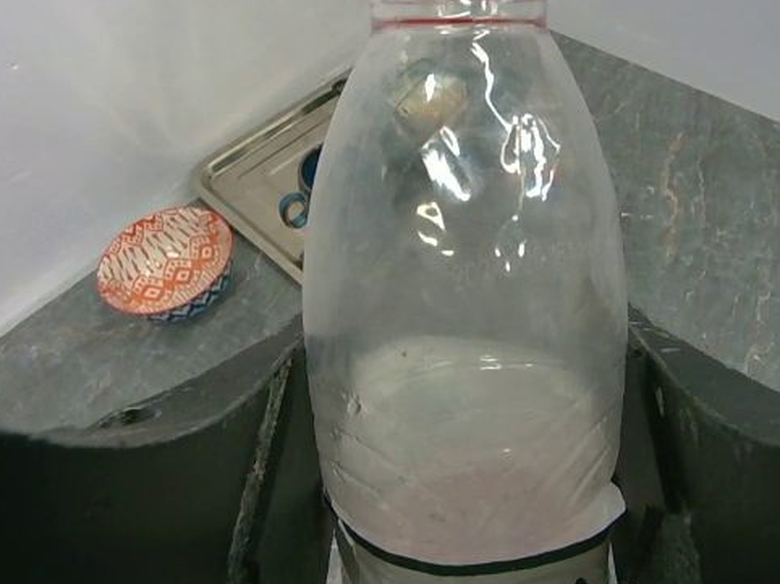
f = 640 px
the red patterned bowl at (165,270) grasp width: 12cm
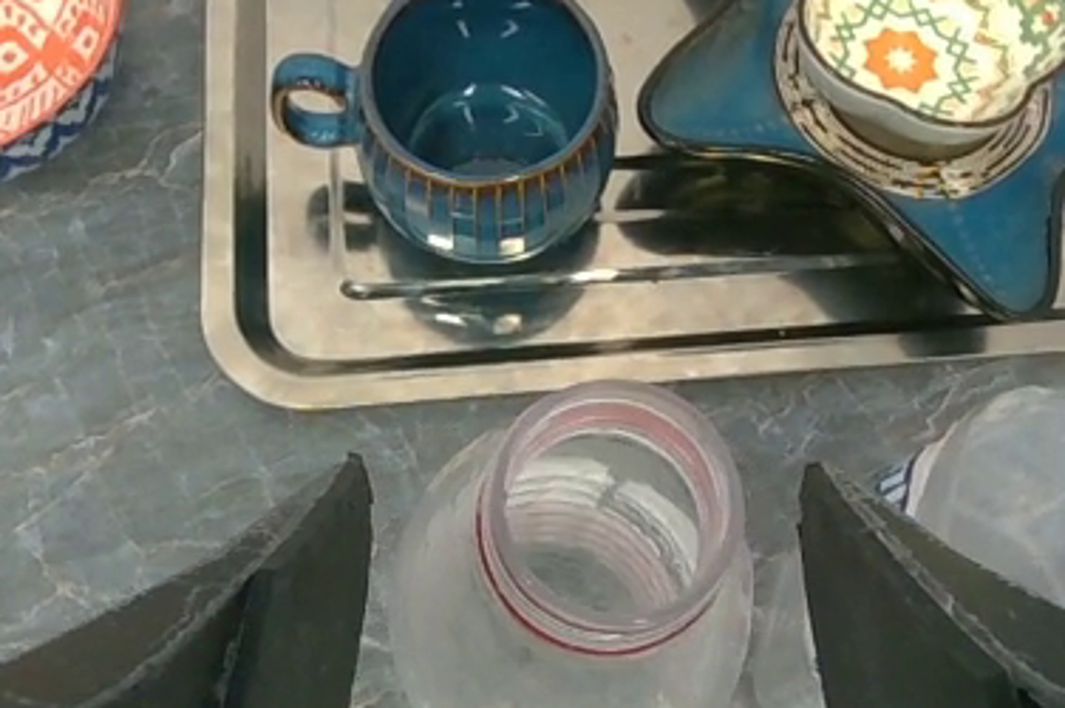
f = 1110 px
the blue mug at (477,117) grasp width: 8cm
